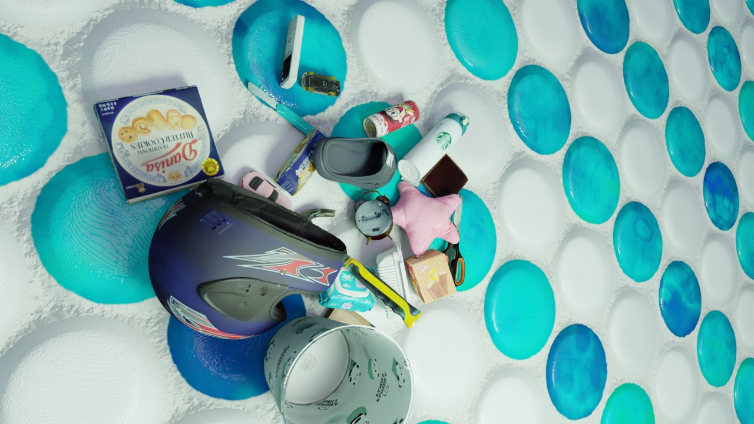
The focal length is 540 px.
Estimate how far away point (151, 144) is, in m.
0.956
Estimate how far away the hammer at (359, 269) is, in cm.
110.0
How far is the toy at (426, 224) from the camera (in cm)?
123.5
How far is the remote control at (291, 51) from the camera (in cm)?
112.5
